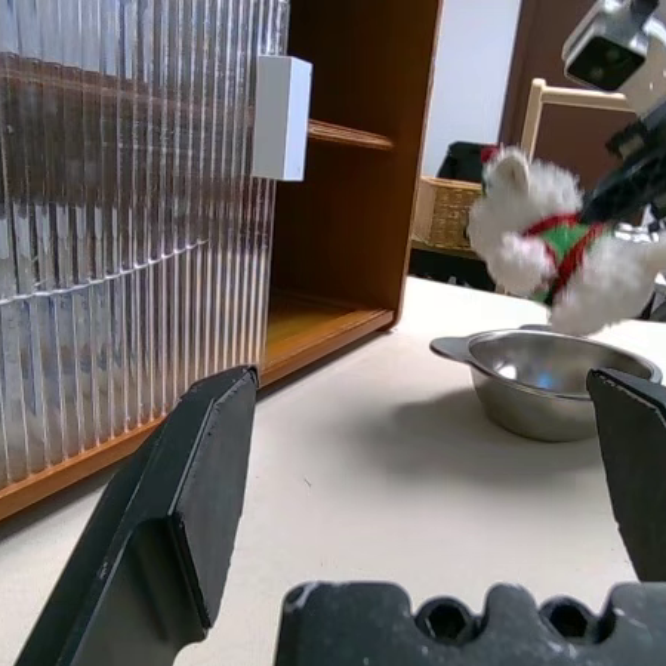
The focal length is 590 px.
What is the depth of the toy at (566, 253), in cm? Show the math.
Actual size ≈ 12.1 cm
Endpoints: (476, 202), (649, 300)
Size in pixels = √((649 - 476)² + (300 - 202)²) = 199 px
Distance = focal length · actual size / size in pixels = 590 · 12.1 / 199 = 35.9 cm
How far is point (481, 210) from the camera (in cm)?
36.9
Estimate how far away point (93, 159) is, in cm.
21.5
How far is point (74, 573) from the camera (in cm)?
6.3
